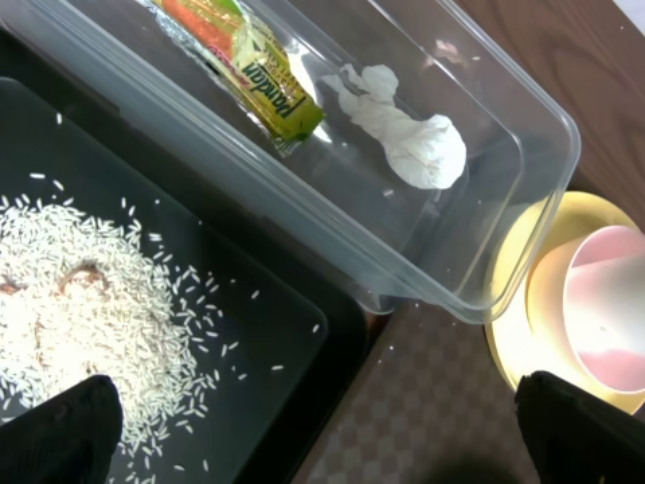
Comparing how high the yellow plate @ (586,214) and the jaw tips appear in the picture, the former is higher.
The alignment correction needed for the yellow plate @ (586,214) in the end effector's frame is 22.0cm right and 6.3cm down.
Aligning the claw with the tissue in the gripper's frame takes 6.7cm right and 0.7cm up.
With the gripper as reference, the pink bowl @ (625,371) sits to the right.
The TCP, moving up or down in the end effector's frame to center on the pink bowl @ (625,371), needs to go 14.4cm down.
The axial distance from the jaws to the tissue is 20.6cm.
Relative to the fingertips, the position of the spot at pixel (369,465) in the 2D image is lower.
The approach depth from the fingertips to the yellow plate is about 25.8cm.
